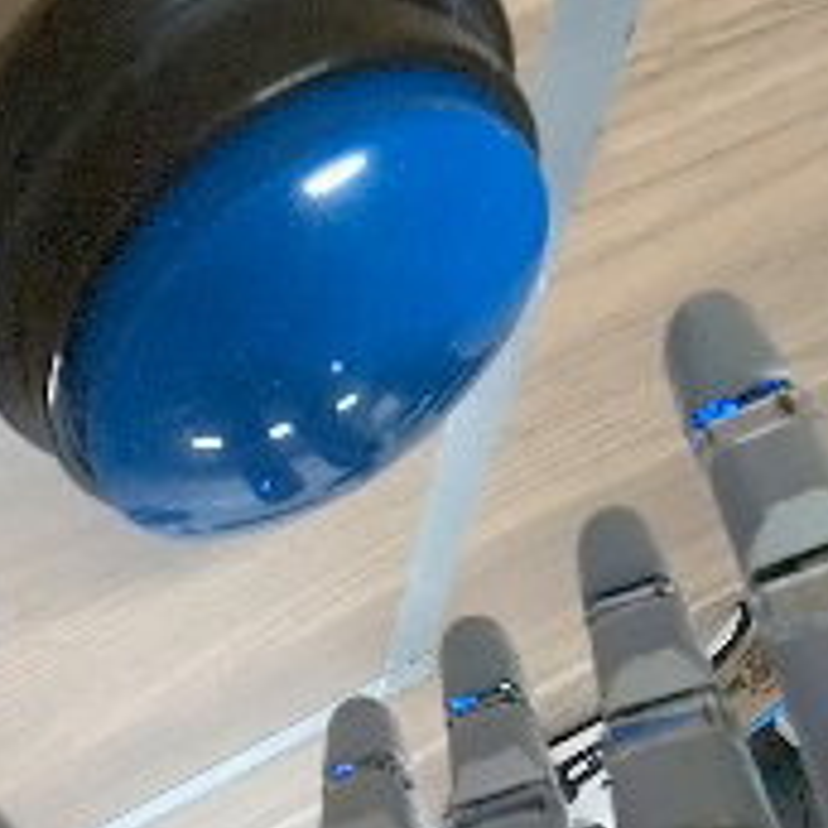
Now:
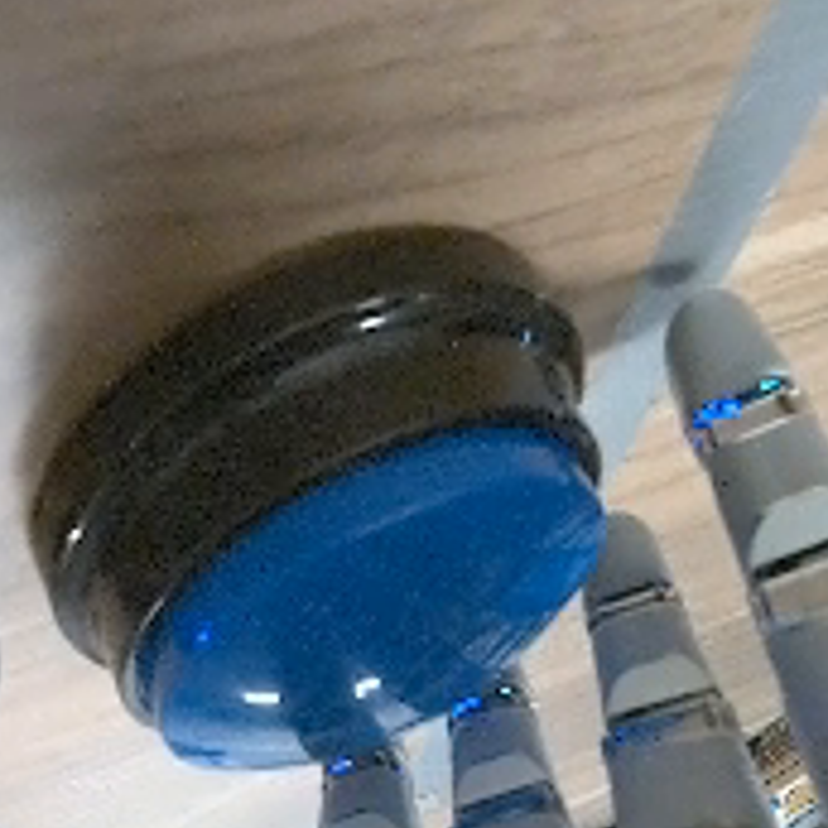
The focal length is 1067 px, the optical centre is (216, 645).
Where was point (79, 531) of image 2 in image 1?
out of view
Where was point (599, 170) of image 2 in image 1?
out of view
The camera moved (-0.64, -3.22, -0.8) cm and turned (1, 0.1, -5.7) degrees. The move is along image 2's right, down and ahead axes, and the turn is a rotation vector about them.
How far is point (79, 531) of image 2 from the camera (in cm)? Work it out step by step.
Same point in image 1: out of view, so can't triangulate
Estimated depth ≈ 14.3 cm
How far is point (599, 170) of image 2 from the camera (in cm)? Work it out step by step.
Same point in image 1: out of view, so can't triangulate
Estimated depth ≈ 14.2 cm
